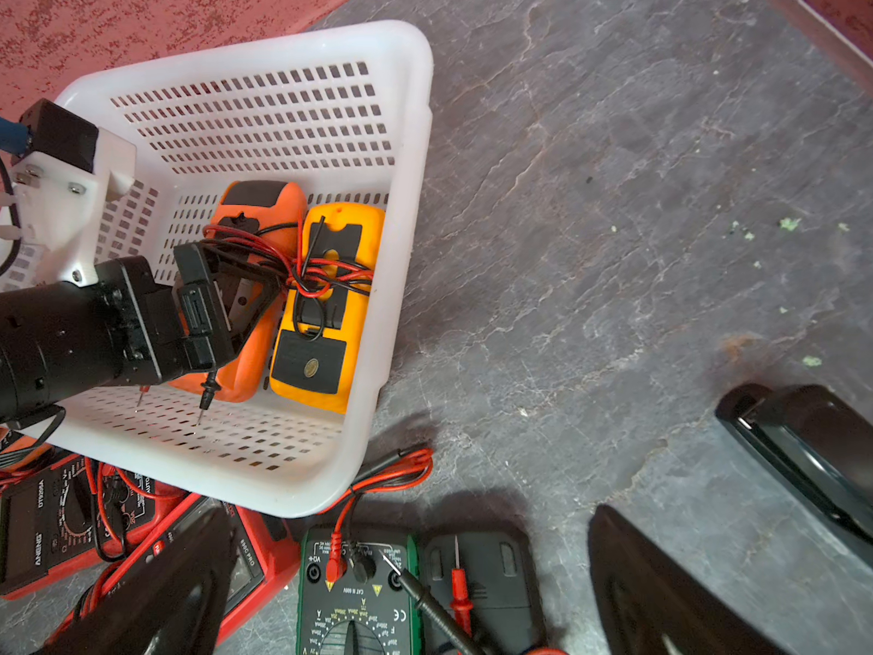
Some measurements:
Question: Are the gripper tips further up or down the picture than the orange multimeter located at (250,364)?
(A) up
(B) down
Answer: B

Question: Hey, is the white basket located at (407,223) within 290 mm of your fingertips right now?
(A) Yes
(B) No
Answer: A

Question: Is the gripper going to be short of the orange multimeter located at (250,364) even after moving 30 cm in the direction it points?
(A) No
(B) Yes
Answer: A

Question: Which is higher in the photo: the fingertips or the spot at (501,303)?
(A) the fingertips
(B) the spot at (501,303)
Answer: B

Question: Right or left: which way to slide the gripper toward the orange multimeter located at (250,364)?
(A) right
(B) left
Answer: B

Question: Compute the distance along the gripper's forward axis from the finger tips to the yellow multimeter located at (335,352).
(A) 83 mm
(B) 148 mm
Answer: B

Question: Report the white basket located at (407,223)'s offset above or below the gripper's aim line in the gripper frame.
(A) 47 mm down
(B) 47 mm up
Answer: B

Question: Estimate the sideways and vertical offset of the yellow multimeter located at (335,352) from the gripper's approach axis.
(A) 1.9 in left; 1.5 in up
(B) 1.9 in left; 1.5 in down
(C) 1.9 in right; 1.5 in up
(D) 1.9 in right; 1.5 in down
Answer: B

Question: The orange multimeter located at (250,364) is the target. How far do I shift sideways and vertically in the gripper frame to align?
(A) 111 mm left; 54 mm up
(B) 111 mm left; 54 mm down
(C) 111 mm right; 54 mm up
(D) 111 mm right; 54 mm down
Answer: B

